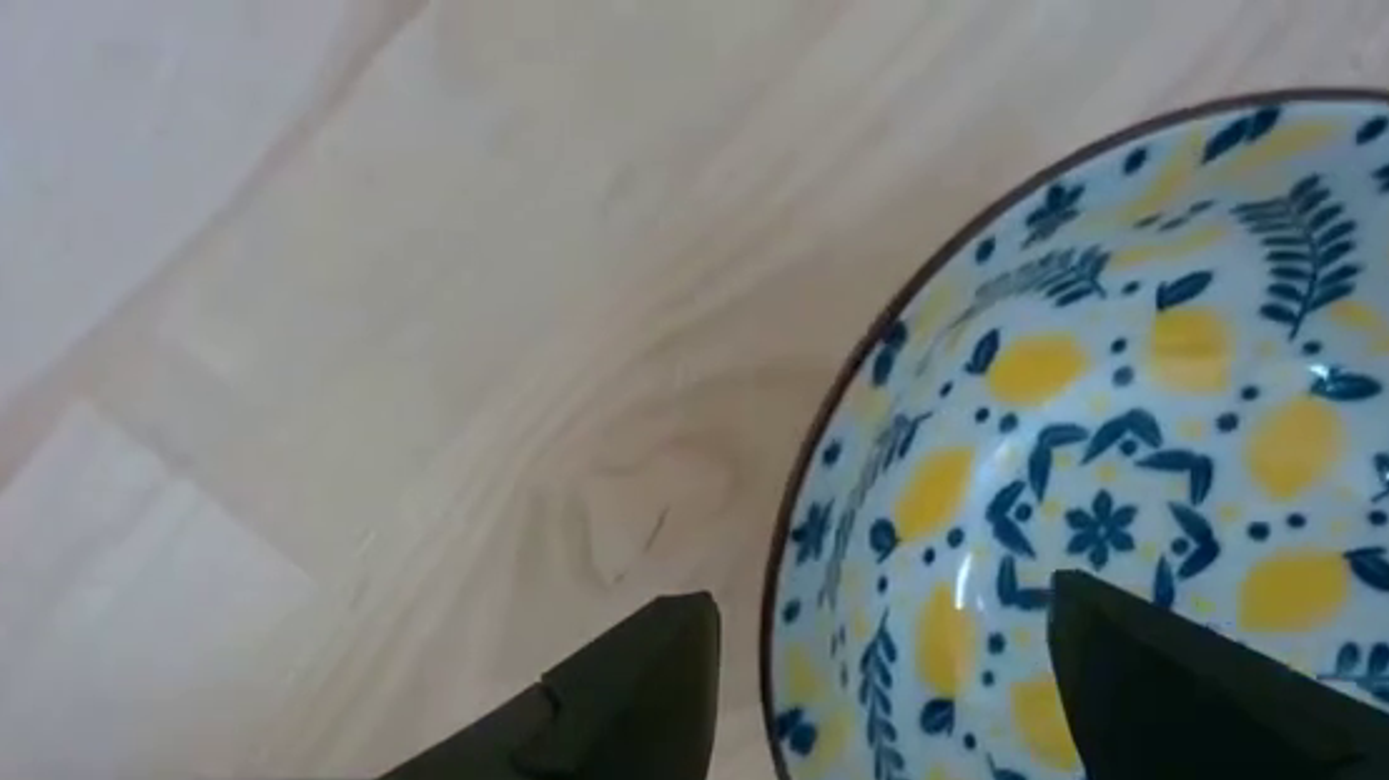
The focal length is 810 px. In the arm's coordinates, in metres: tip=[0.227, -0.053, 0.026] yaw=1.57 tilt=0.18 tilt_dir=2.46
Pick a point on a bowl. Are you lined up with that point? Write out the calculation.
Bowl: at (1197, 477)
Spot straight below the gripper: (829, 513)
Gap right in the image ≈ 0.065 m
Gap up in the image ≈ 0.008 m
Image right, in the arm's axes = (cos(yaw), sin(yaw)) = (cos(1.57), sin(1.57)) = (0.001, 1.000)
Image up, in the arm's axes = (-sin(yaw), cos(yaw)) = (-1.000, 0.001)
Move = gap right · image right + gap up · image up = 0.065 · (0.001, 1.000) + 0.008 · (-1.000, 0.001) = (-0.008, 0.065) m
Target = tip + move = (0.227, -0.053) + (-0.008, 0.065) = (0.219, 0.012) m
Distance to move = √((-0.008)² + 0.065²) = 0.065 m
Lined up (within 0.02 m)? 0.065 ≥ 0.02, so no
